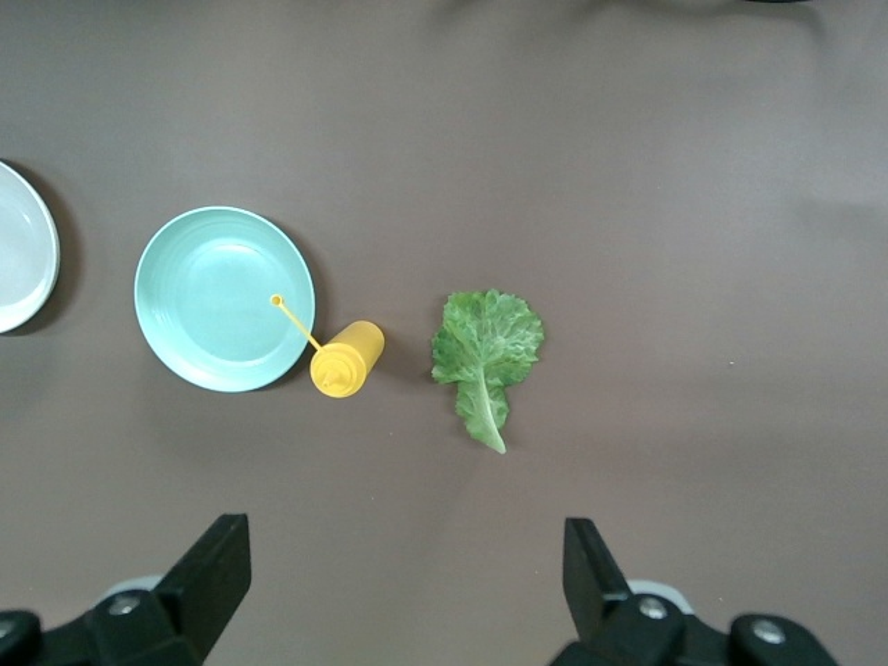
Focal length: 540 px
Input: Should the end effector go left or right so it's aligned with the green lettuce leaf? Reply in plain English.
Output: Relative to the end effector, the green lettuce leaf falls on the right.
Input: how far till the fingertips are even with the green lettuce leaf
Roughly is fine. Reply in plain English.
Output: The forward offset of the green lettuce leaf from the gripper's fingertips along the gripper's pointing direction is 406 mm.
